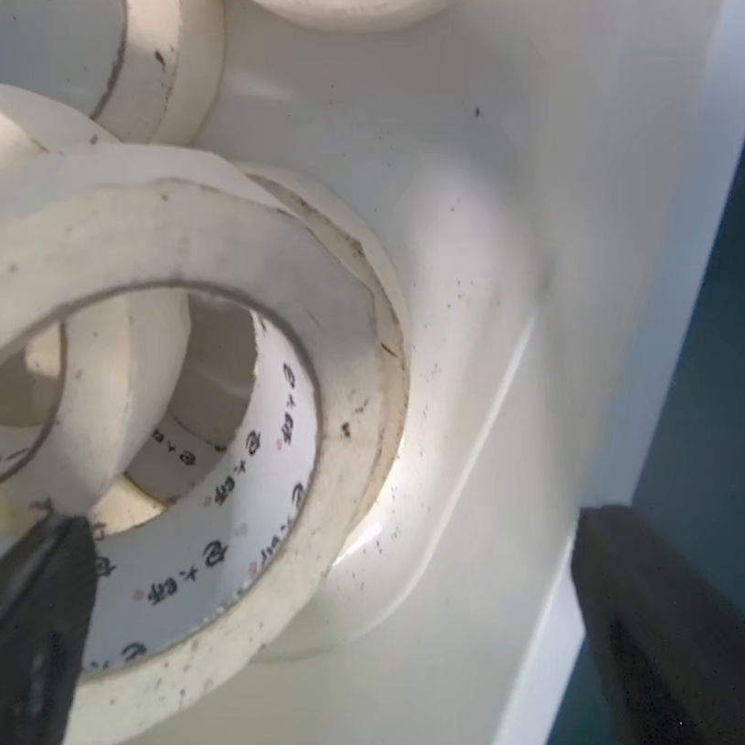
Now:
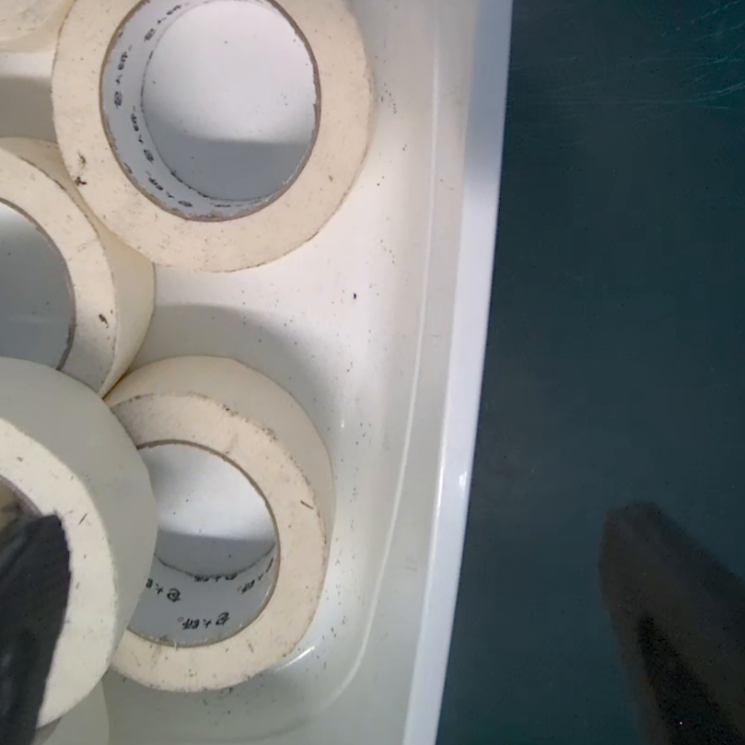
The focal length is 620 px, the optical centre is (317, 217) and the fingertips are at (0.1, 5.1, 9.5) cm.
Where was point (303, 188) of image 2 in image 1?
out of view
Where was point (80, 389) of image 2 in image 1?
[118, 139]
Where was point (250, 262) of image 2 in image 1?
[366, 2]
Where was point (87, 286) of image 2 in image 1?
[145, 11]
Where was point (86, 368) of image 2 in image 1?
[126, 122]
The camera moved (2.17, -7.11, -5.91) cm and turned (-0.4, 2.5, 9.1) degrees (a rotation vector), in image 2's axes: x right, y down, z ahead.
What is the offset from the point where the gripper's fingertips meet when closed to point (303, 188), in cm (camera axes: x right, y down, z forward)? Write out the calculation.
In image 1: out of view, so can't triangulate
Estimated depth ≈ 22.4 cm
Right of the camera = (x − centre x) × depth / focal length = (303 − 317) × 22.4 / 620 = -0.5 cm
Down from the camera = (y − centre y) × depth / focal length = (188 − 217) × 22.4 / 620 = -1.0 cm
From the fingertips = (right, down, depth) − fingertips = (-0.5, -1.0, 22.4) − (0.1, 5.1, 9.5) = (-0.6, -6.1, 12.9) cm
Would closing now pinch that exact spot? no
